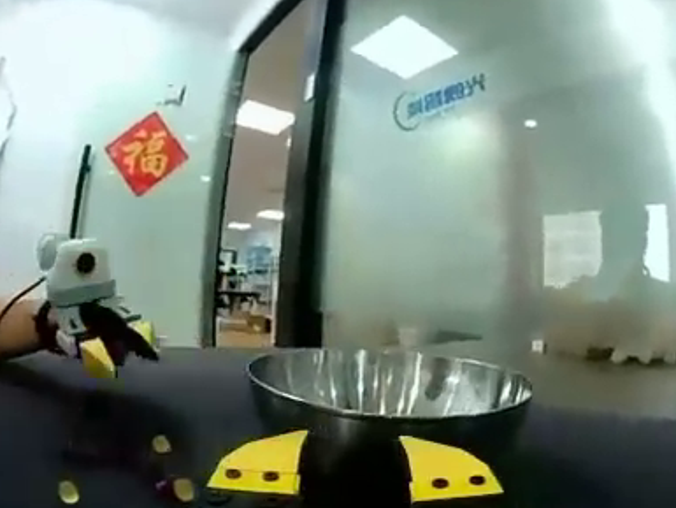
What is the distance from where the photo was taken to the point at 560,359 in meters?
0.47

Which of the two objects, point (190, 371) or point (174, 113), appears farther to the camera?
point (174, 113)

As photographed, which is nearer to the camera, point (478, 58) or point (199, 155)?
point (478, 58)

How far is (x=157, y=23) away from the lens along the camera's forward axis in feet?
5.73

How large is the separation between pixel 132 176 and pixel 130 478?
1.84 m

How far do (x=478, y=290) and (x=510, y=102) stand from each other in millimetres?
337

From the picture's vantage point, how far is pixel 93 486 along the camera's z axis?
0.17 m

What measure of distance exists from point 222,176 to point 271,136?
342mm

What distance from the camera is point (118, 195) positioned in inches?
65.28

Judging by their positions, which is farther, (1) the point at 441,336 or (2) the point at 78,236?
(2) the point at 78,236

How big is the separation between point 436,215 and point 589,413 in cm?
44.9

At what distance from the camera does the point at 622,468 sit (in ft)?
0.70

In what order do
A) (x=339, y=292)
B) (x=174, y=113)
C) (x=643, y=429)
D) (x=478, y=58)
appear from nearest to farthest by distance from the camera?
(x=643, y=429), (x=478, y=58), (x=339, y=292), (x=174, y=113)

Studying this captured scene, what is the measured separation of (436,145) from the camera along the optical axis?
0.70 meters

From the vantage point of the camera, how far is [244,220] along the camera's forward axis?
192.8 cm

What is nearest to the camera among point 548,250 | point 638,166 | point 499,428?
point 499,428

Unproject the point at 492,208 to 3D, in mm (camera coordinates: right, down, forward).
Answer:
(262, -78, 589)

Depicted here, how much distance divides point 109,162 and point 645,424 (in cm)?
217.8

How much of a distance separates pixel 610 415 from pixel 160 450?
0.52 m

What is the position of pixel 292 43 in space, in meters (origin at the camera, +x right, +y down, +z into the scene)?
(-0.228, -1.017, 1.579)

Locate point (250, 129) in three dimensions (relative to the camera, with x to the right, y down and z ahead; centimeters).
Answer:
(-47.8, -67.6, 189.7)

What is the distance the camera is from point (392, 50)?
0.83 meters

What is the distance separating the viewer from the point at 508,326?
1.799 ft
